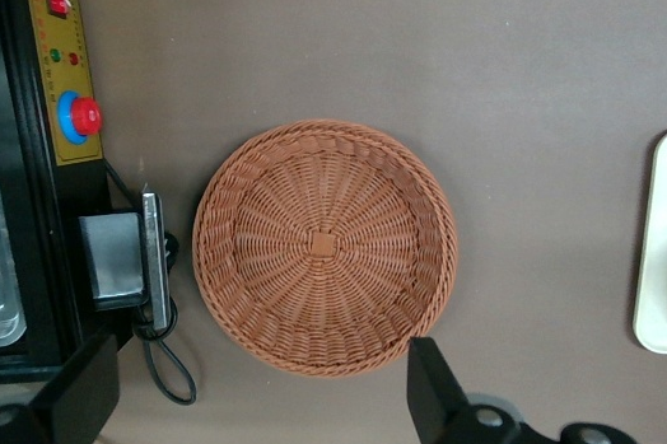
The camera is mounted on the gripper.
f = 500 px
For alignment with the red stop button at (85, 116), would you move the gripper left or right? Left.
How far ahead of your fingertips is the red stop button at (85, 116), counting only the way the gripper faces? 38 cm.
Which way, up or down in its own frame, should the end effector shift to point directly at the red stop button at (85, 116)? Up.
